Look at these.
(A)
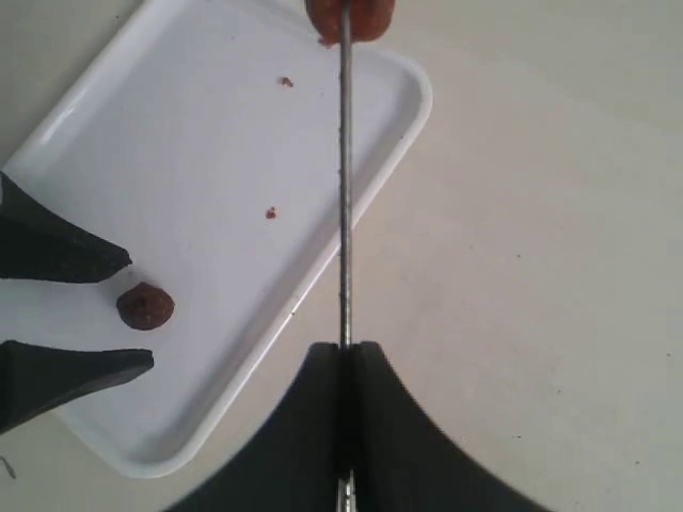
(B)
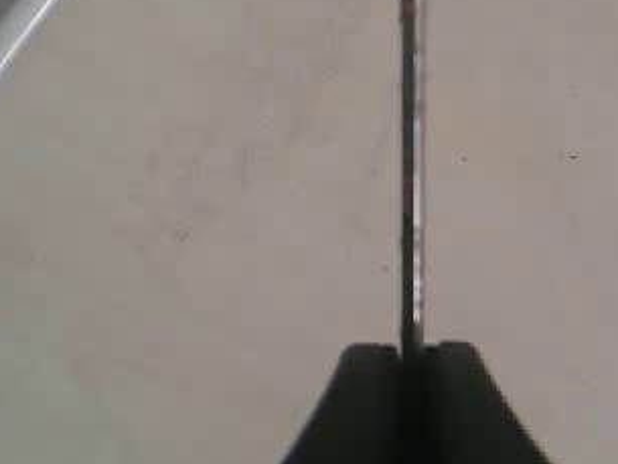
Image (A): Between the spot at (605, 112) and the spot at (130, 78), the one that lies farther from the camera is the spot at (130, 78).
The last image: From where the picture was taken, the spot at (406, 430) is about 106 mm away.
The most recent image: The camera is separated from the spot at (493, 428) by 95 mm.
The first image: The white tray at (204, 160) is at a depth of 301 mm.
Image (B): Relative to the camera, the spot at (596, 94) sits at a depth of 235 mm.
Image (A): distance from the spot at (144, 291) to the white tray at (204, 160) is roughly 81 mm
